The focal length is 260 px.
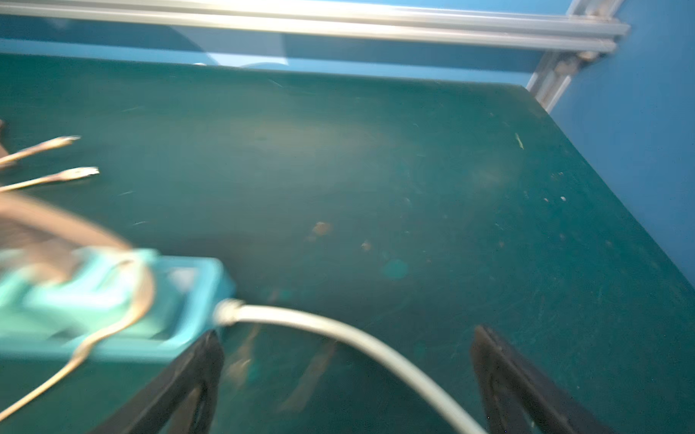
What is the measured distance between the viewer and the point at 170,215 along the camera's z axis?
227 millimetres

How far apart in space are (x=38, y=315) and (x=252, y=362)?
10.7cm

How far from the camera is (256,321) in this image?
179 mm

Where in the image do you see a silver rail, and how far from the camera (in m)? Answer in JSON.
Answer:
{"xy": [291, 17], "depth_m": 0.335}

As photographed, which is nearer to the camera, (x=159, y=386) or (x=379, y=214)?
(x=159, y=386)

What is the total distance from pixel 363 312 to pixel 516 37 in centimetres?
38.6

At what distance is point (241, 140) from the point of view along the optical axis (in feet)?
0.97

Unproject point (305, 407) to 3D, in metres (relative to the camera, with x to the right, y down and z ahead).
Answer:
(-0.025, 0.103, 0.155)

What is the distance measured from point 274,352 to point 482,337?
128 millimetres

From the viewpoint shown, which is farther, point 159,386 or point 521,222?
point 521,222

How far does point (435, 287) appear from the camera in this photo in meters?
0.20

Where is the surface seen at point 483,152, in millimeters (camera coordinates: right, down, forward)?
(163, -73, 311)

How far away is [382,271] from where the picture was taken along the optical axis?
0.21m

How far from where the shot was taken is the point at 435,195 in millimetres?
262

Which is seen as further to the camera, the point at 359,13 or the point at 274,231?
the point at 359,13

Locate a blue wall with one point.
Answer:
(666, 144)

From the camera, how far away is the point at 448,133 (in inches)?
13.07

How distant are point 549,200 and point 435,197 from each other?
0.12 m

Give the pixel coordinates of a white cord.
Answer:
[390,358]

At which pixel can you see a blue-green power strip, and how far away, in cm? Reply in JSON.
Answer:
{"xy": [92, 303], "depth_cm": 11.5}

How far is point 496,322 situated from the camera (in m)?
0.19
